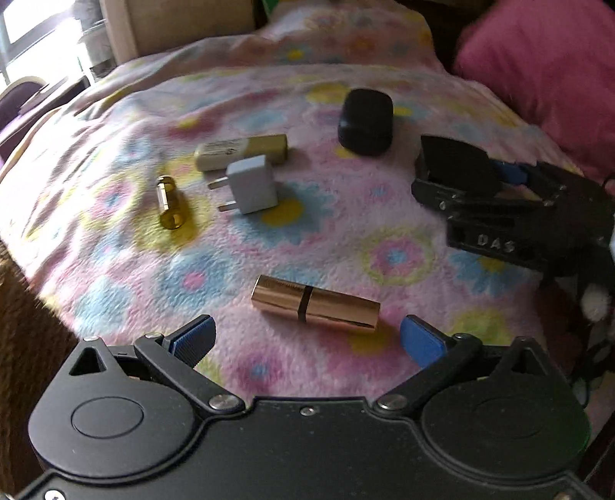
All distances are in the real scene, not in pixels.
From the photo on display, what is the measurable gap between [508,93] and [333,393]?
1.780 ft

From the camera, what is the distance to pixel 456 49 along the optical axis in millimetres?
455

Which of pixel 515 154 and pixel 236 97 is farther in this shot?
pixel 236 97

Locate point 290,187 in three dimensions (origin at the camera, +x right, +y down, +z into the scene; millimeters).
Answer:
(-16, -50, 219)

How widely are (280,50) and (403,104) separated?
11.91 inches

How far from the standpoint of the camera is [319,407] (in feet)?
0.198

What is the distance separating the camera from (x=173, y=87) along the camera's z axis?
0.367 meters

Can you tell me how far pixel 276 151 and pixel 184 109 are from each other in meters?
0.186

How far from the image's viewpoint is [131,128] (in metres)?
0.276

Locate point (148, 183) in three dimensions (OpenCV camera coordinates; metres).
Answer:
(-0.149, -0.063, 0.229)

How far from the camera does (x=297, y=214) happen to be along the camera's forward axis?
0.205m

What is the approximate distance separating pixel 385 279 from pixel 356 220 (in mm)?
48

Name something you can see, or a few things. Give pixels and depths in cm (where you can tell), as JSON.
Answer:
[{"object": "white plug adapter", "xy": [252, 185], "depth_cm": 19.2}, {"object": "rose-gold lipstick tube", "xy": [315, 304], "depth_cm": 15.1}, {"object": "yellow glass vial", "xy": [171, 208]}, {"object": "cream lighter-shaped case", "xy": [242, 152]}, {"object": "floral fleece blanket", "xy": [346, 239], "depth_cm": 19.2}, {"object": "pink pillow", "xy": [546, 73]}]

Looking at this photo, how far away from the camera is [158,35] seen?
1.709 feet

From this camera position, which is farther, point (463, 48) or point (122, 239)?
point (463, 48)

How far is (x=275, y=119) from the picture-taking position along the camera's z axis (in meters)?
0.273

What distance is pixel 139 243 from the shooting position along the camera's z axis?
198mm

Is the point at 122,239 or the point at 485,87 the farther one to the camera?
the point at 485,87
